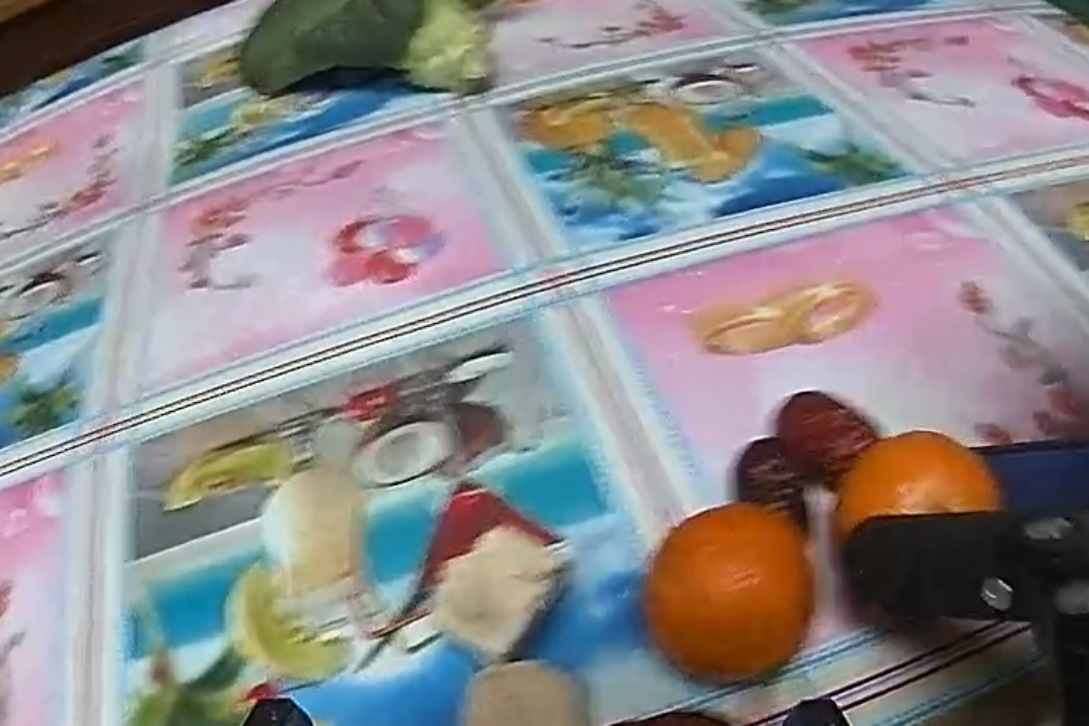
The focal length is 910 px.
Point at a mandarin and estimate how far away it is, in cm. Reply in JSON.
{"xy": [732, 587], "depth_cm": 15.4}
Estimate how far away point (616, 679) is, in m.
0.18
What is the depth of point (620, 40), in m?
0.39
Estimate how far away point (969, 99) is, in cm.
31.6
